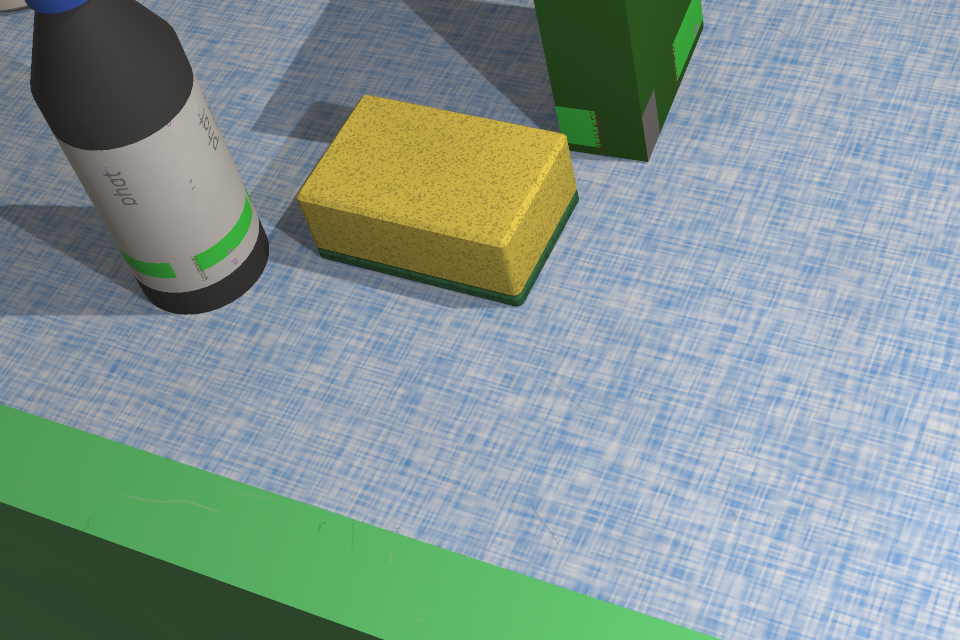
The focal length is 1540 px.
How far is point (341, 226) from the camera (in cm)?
62.5
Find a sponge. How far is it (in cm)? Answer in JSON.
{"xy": [441, 198], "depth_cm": 60.7}
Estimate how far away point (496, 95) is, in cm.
69.5
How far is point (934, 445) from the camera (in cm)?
54.3
